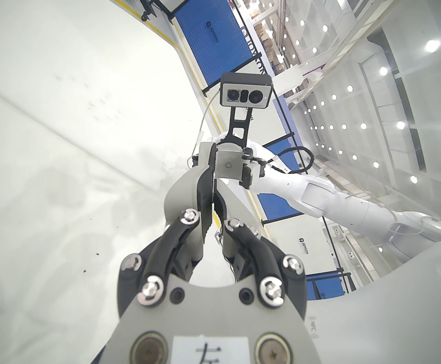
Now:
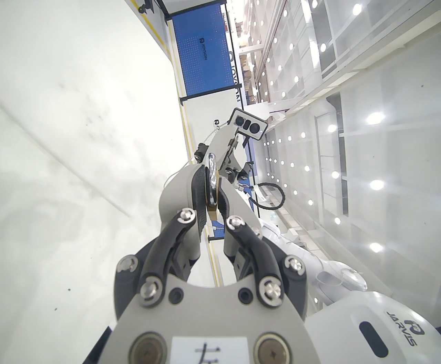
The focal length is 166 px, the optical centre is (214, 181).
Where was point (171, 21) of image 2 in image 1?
[174, 19]
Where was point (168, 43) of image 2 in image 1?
[179, 42]
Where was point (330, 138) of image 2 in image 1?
[384, 83]
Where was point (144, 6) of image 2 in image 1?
[145, 13]
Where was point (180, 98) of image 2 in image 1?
[202, 91]
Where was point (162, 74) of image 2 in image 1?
[164, 58]
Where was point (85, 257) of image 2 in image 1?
[110, 225]
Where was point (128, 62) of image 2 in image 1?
[123, 51]
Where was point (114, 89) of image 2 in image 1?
[112, 76]
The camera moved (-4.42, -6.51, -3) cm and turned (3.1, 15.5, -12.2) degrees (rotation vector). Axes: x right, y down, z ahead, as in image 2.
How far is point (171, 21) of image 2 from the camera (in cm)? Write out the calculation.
Same point in image 1: (174, 19)
Lens distortion: too large to triangulate
Depth ≈ 281.7 cm
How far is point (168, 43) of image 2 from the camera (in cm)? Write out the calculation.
Same point in image 1: (179, 42)
Lens distortion: too large to triangulate
Depth ≈ 289.7 cm
